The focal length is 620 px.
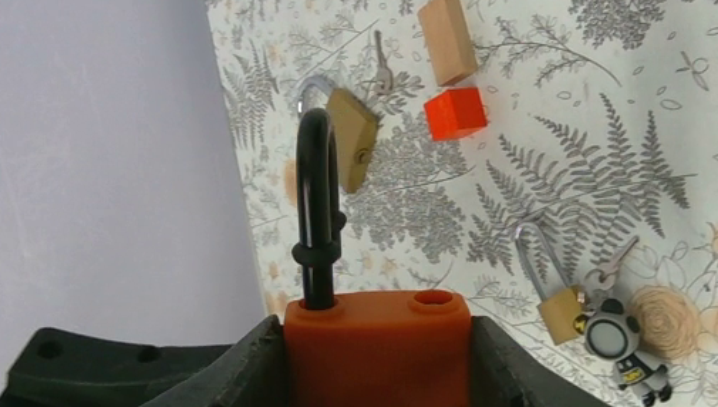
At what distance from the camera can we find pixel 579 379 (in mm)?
348

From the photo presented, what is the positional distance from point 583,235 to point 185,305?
53.0 centimetres

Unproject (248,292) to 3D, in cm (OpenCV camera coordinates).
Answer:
(-14.0, 11.3, 77.8)

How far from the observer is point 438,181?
0.422m

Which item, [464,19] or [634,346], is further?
[464,19]

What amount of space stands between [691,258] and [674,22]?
109 millimetres

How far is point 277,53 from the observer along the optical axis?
1.870 feet

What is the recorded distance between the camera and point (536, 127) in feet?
1.140

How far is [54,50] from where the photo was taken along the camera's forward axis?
68.1cm

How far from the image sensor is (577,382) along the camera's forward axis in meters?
0.349

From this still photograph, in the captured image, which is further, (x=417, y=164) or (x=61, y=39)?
(x=61, y=39)

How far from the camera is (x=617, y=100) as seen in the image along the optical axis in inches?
12.00

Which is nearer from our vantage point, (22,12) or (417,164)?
(417,164)

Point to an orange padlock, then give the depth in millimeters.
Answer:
[378,356], 134 millimeters

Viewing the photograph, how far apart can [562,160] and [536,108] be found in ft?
0.107

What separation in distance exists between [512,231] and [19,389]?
0.274 metres

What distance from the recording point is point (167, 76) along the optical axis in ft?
2.448

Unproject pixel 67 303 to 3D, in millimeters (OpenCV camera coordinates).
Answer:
(-312, 108, 662)
